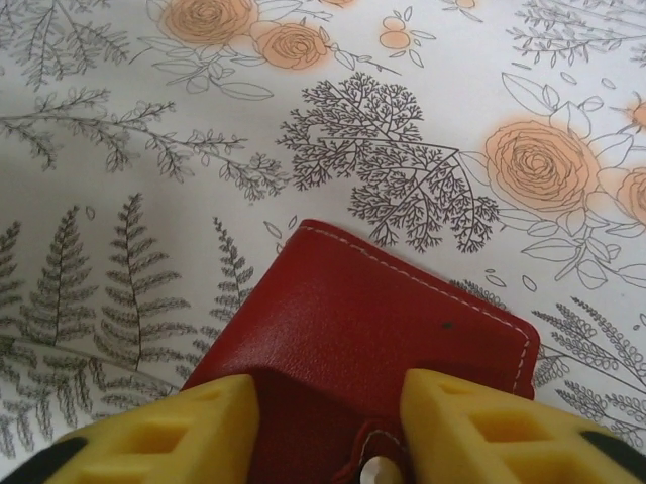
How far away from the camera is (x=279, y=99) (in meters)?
0.149

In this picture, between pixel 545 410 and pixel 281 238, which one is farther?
pixel 281 238

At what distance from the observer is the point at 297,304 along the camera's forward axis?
0.344ft

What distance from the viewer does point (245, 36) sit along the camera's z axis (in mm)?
163

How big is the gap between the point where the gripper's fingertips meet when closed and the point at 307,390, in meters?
0.006

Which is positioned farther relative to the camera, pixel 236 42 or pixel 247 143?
pixel 236 42

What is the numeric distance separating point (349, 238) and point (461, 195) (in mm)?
45

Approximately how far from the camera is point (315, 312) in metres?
0.104

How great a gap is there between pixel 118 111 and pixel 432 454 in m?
0.149

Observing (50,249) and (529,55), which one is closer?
(50,249)

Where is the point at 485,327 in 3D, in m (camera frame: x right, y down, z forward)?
(0.043, 0.023, 0.105)

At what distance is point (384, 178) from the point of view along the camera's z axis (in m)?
0.135

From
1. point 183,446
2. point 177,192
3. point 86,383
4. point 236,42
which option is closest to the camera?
point 183,446

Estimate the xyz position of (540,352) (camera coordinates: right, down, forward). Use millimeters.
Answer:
(61, 32, 111)

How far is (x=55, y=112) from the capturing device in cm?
14.4

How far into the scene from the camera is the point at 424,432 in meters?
0.084

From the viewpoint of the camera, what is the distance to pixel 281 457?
0.091 metres

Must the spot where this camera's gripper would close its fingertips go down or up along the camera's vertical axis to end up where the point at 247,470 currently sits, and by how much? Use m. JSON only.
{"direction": "down", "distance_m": 0.019}

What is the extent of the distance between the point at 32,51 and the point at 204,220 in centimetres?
10.9

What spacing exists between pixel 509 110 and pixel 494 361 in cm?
9.8

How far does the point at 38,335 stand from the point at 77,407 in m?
0.025

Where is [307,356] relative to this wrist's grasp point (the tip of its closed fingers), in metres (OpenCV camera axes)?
(-0.006, -0.007, 0.006)

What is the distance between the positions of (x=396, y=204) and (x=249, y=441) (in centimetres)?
8.2

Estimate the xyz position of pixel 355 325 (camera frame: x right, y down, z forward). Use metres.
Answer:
(0.008, 0.022, 0.103)

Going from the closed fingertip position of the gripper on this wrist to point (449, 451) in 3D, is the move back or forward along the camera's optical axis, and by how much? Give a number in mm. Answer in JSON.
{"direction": "back", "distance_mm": 25}

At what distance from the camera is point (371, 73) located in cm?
15.6

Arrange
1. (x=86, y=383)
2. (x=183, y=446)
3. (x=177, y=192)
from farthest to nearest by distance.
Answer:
(x=177, y=192)
(x=86, y=383)
(x=183, y=446)
